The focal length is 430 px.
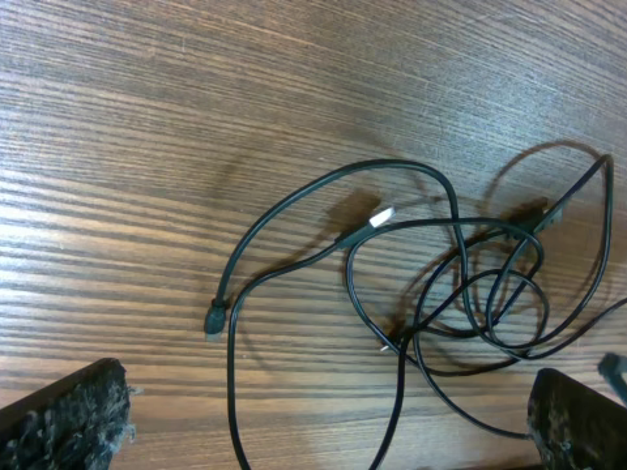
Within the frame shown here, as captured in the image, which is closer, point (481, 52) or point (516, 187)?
point (481, 52)

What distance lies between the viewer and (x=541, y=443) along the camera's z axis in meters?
0.09

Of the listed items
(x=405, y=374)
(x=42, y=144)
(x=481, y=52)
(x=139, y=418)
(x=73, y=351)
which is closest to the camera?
(x=42, y=144)

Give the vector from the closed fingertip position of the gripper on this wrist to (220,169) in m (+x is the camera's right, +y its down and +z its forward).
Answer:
(-0.043, -0.062, 0.085)

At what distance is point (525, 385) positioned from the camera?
1.072 ft

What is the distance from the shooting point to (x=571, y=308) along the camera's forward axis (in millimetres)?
293

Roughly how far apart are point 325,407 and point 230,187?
0.17m

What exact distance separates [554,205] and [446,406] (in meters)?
0.17

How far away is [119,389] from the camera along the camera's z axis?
9.5cm

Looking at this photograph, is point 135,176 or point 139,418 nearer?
point 135,176

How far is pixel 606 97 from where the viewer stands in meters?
0.21

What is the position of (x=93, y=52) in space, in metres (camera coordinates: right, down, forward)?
(-0.075, -0.063, 0.149)

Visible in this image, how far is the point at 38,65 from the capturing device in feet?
0.48

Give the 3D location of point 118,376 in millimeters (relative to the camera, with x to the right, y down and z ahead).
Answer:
(-43, 31, 95)

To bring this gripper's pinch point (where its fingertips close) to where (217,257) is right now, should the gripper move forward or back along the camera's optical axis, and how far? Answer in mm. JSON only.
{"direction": "forward", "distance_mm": 105}

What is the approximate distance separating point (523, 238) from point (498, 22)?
120mm

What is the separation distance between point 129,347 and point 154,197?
0.08 meters

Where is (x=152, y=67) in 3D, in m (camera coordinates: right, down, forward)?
(-0.058, -0.061, 0.155)

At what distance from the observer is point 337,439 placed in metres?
0.30

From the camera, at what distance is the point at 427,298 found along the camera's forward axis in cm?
24.9

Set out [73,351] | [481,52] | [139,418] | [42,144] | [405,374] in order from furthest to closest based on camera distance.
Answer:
[405,374] > [139,418] > [73,351] > [481,52] > [42,144]

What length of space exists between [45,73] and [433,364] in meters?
0.26

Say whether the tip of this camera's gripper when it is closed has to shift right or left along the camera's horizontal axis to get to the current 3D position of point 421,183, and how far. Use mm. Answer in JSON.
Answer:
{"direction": "right", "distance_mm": 50}

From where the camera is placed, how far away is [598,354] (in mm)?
333

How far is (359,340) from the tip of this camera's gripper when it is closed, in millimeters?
161

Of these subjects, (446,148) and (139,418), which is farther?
(139,418)

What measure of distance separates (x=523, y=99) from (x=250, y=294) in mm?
165
